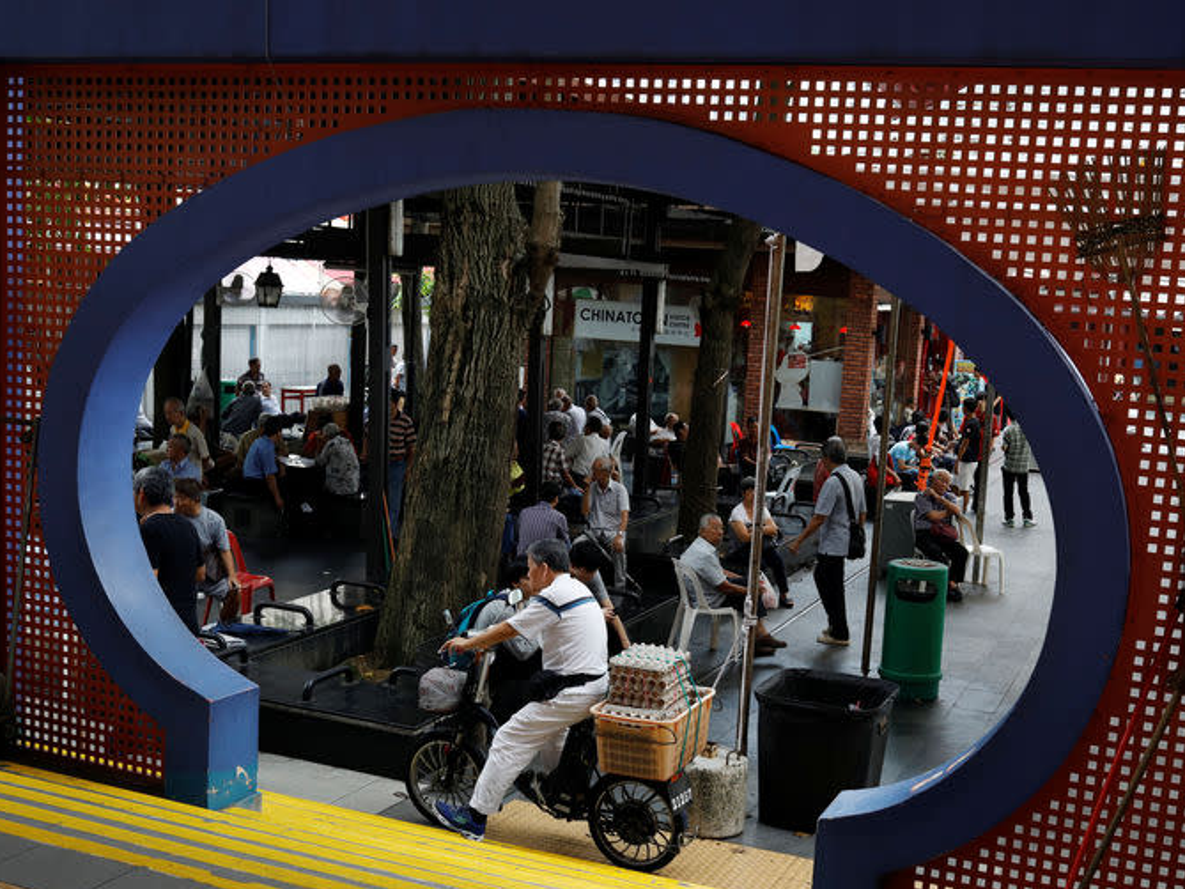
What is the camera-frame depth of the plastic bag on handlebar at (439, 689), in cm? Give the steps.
Edges: (418, 685), (465, 685)
Physical size across the view ≈ 24.2 cm
Size in the image = 465 − 418 = 47 px
Focal length ≈ 1380 px
Depth = focal length × physical size / size in the image = 1380 × 24.2 / 47 = 710.6 cm
